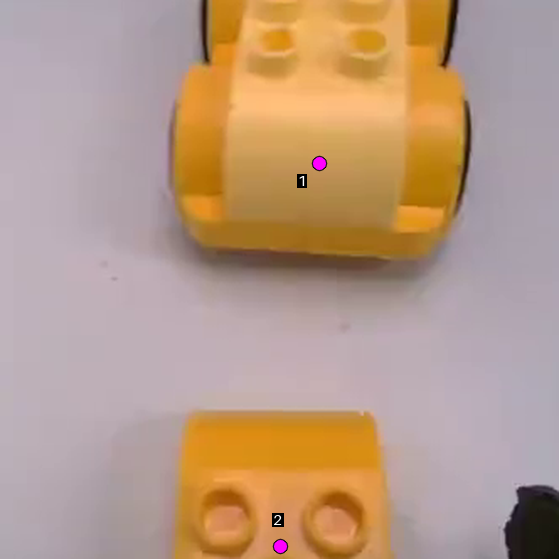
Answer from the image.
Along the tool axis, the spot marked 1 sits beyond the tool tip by 2.0 inches.
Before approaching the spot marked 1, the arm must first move 0.9 inches right and 1.6 inches up.
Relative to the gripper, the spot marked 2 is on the right.
